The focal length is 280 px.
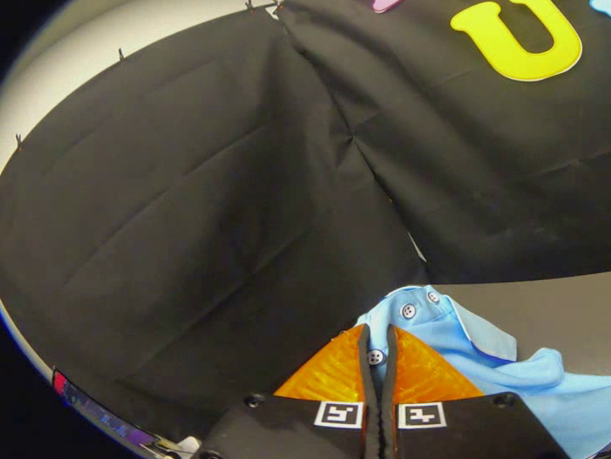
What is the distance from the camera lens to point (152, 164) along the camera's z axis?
26.17 inches

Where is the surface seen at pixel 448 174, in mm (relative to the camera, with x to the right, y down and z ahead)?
(402, -183, 700)

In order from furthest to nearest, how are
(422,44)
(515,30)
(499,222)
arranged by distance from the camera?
1. (499,222)
2. (422,44)
3. (515,30)

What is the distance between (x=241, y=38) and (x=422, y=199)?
0.940 meters

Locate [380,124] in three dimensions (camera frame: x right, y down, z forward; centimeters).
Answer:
(20.6, -35.8, 74.4)

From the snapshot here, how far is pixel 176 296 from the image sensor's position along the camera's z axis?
2.069 feet

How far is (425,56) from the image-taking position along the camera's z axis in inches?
21.88

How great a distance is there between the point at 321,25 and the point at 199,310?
1.043 metres

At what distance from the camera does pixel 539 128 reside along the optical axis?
18.21 inches

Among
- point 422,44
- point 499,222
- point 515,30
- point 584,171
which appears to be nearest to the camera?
point 515,30

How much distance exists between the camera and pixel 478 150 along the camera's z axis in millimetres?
616

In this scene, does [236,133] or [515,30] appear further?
[236,133]

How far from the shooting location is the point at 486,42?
1.397ft

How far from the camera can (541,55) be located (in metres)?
0.342

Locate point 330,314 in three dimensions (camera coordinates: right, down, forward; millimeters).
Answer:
(60, 270, 740)

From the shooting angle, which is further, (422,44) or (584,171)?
(422,44)

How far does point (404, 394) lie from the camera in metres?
0.076

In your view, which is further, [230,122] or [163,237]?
[230,122]

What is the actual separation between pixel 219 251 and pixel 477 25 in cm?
93.6

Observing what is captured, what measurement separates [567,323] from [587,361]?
0.071 meters

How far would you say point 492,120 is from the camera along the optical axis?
0.542m

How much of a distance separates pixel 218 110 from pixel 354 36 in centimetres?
48.7

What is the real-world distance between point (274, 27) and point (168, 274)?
1016 millimetres
